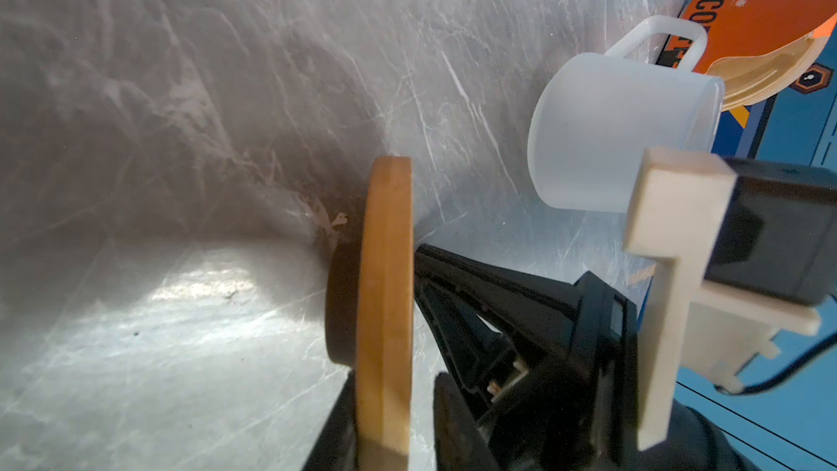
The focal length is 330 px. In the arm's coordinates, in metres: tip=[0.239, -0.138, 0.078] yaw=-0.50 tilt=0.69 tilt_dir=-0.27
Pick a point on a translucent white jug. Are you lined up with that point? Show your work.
Translucent white jug: at (616, 105)
Spot straight below the gripper: (298, 289)
Gap right in the image: about 0.175 m
Gap up in the image: about 0.069 m
Image right, in the arm's axes = (cos(yaw), sin(yaw)) = (cos(-0.50), sin(-0.50)) = (0.878, -0.479)
Image up, in the arm's axes = (-sin(yaw), cos(yaw)) = (0.479, 0.878)
Move = gap right * image right + gap up * image up = 0.175 * (0.878, -0.479) + 0.069 * (0.479, 0.878) = (0.187, -0.023) m
Goal = tip + move = (0.239, -0.138) + (0.187, -0.023) = (0.426, -0.161) m
Distance to move = sqrt(0.187^2 + (-0.023)^2) = 0.188 m
Lined up (within 0.02 m)? 0.188 >= 0.02, so no
